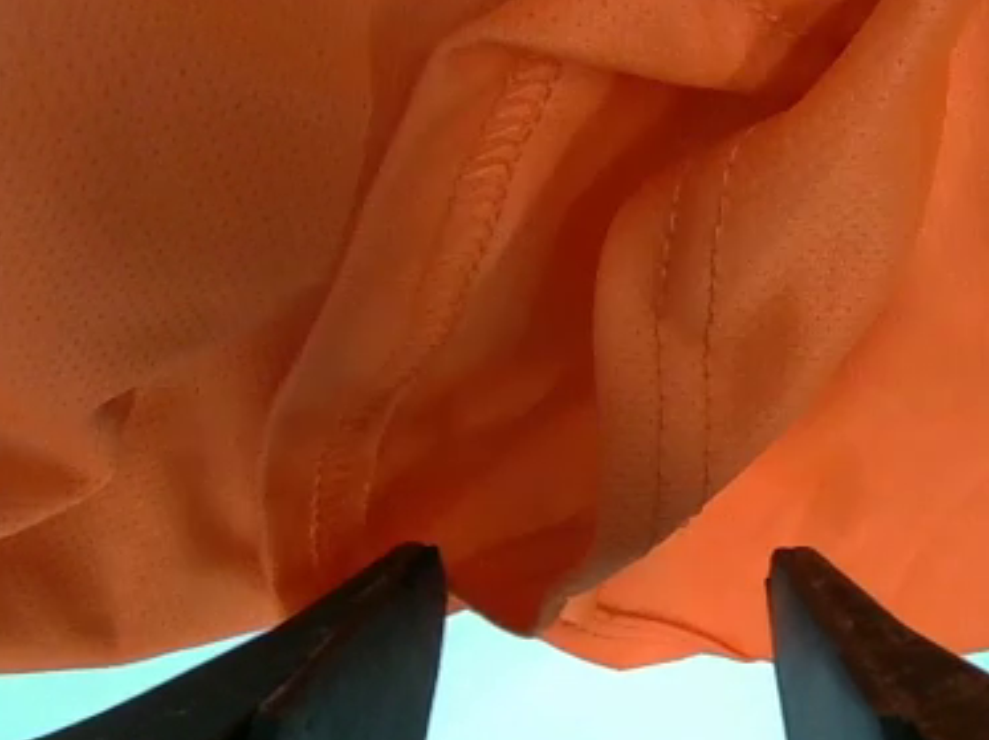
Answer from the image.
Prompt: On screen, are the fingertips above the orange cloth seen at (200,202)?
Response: no

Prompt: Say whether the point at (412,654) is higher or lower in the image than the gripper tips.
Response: lower

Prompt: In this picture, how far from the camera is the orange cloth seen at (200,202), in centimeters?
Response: 10.9cm

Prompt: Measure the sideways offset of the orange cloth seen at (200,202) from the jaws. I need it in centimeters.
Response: 4.1cm to the left

